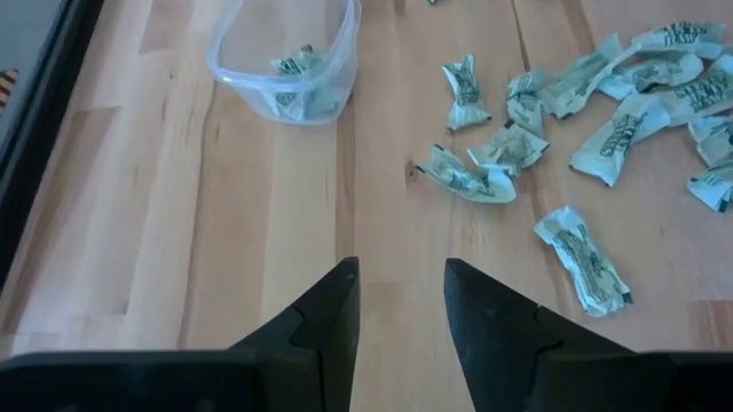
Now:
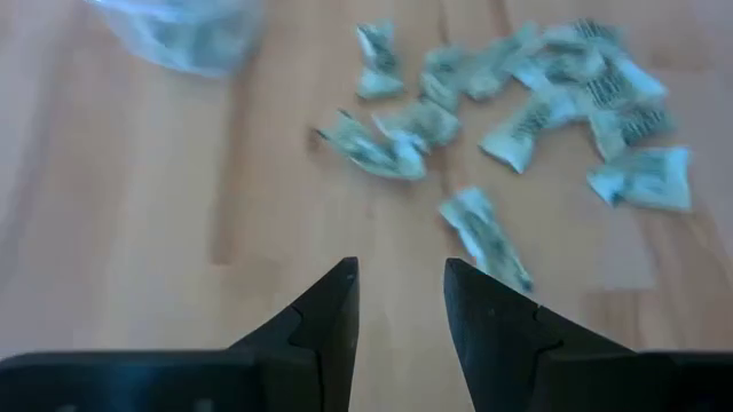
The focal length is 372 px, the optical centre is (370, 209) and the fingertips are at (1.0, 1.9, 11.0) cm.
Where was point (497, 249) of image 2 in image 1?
[593, 263]
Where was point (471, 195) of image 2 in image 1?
[563, 212]
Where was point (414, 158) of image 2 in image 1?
[505, 182]
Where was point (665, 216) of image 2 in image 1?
out of view
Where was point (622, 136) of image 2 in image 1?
[728, 138]
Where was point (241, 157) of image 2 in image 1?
[352, 193]
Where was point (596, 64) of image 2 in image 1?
[691, 67]
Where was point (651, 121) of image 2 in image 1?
out of view
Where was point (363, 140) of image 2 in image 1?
[456, 169]
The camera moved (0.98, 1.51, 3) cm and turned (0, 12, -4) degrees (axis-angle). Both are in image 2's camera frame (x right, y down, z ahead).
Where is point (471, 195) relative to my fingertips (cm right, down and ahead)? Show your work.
Match in image 1: (563, 212)
Lens distortion: small
With the camera's turn undone = (563, 212) rotated by (0, -12, 4) degrees = (472, 222)
Shift in y = 222 - 195 = 27 px
Pixels from centre = 222 - 209 = 13 px
Depth = (focal length × move down - pixels from centre × move ahead) / shift = (372 × 1.51 - 13 × 3) / 27 = (561.72 - 39) / 27 = 522.72 / 27 = 19.4 cm
Right of the camera = (x - centre x) × depth / focal length = (471 - 370) × 19.4 / 372 = 5.3 cm
Down from the camera = (y - centre y) × depth / focal length = (195 - 209) × 19.4 / 372 = -0.7 cm
From the fingertips = (right, down, depth) - fingertips = (5.3, -0.7, 19.4) - (1.0, 1.9, 11.0) = (4.3, -2.6, 8.4) cm
Is that point where the fingertips would close? no
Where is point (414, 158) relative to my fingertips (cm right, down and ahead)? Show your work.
Match in image 1: (505, 182)
Lens distortion: small
With the camera's turn undone = (505, 182) rotated by (0, -12, 4) degrees = (423, 190)
Shift in y = 190 - 158 = 32 px
Pixels from centre = 190 - 209 = -19 px
Depth = (focal length × move down - pixels from centre × move ahead) / shift = (372 × 1.51 - (-19) × 3) / 32 = (561.72 - (-57)) / 32 = 618.72 / 32 = 19.3 cm
Right of the camera = (x - centre x) × depth / focal length = (414 - 370) × 19.3 / 372 = 2.3 cm
Down from the camera = (y - centre y) × depth / focal length = (158 - 209) × 19.3 / 372 = -2.6 cm
From the fingertips = (right, down, depth) - fingertips = (2.3, -2.6, 19.3) - (1.0, 1.9, 11.0) = (1.3, -4.5, 8.3) cm
Is that point where the fingertips would close? no
